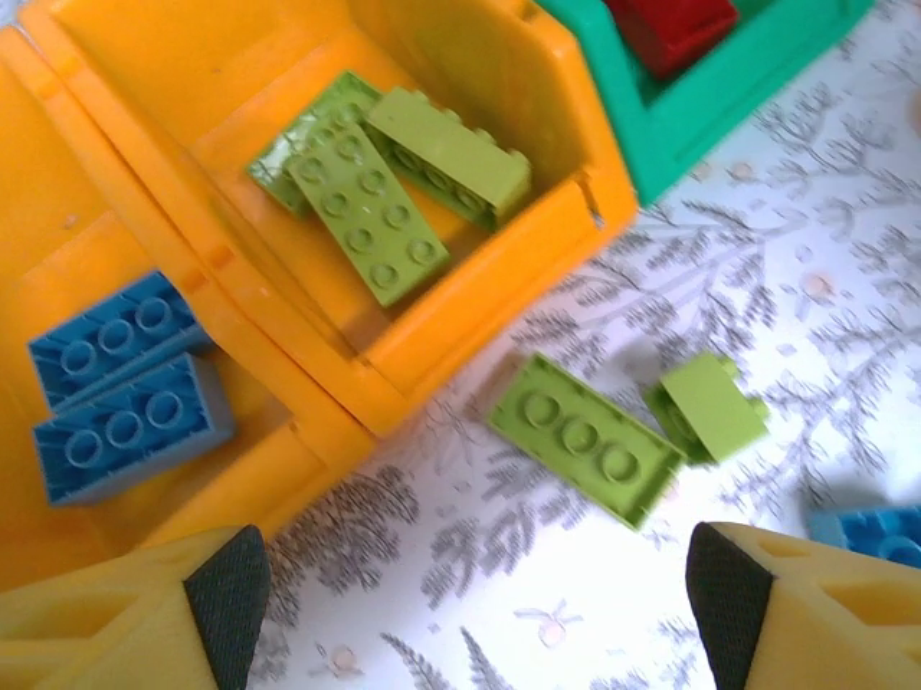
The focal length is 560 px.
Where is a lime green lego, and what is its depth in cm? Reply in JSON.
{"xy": [549, 413], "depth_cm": 20.0}
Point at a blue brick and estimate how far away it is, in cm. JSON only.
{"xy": [164, 417], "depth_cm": 20.2}
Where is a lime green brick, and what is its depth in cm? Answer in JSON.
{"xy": [455, 161], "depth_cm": 20.2}
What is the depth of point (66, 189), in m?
0.23
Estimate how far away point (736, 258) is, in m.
0.22
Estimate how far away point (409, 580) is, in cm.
19.9
